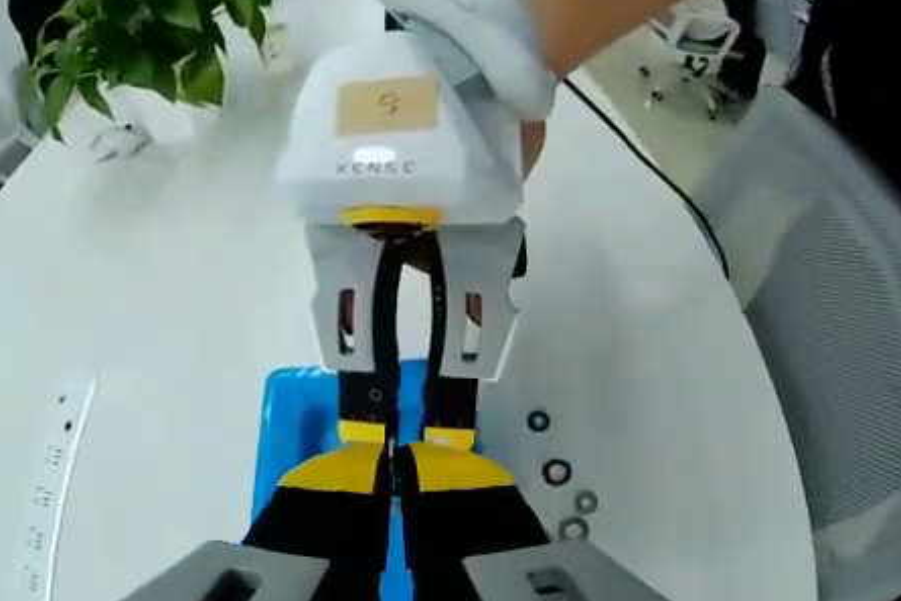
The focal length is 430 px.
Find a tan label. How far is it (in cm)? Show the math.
Pixel: (399, 102)
Endpoints: (339, 109), (436, 101)
Size in pixels = √((436 - 339)² + (109 - 101)²) = 97 px
True size ≈ 2.4 cm
Distance from the camera = focal length × true size / size in pixels = 430 × 2.4 / 97 = 10.6 cm
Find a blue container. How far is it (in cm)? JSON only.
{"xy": [300, 395], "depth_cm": 25.5}
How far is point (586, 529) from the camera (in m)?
0.194
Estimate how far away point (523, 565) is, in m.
0.050
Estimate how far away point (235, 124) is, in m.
0.583
